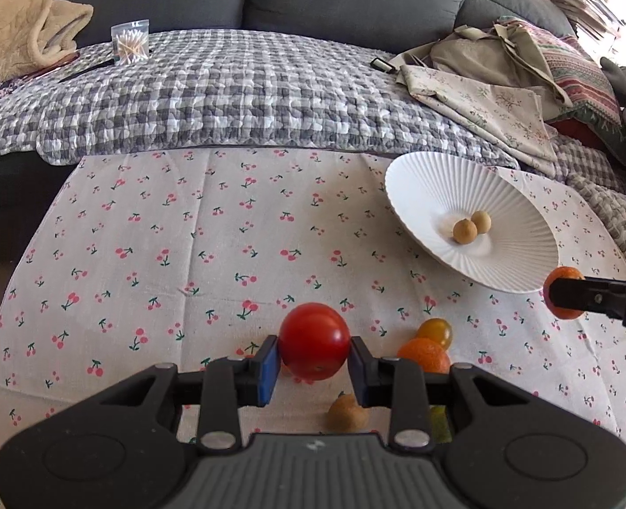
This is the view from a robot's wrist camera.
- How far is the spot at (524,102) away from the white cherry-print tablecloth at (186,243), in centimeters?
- 67 cm.
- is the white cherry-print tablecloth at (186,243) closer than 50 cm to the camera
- Yes.
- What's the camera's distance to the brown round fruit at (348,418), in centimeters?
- 18 cm.
